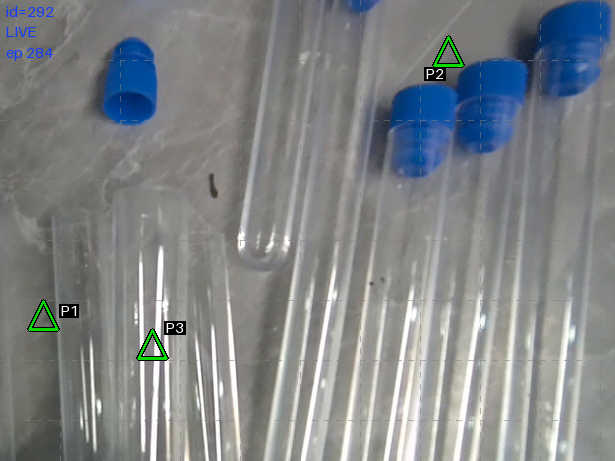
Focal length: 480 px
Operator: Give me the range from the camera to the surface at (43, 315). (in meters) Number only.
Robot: 0.121
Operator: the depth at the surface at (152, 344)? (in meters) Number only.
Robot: 0.126
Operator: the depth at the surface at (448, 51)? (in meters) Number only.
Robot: 0.163
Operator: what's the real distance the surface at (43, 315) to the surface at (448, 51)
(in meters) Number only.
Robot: 0.140
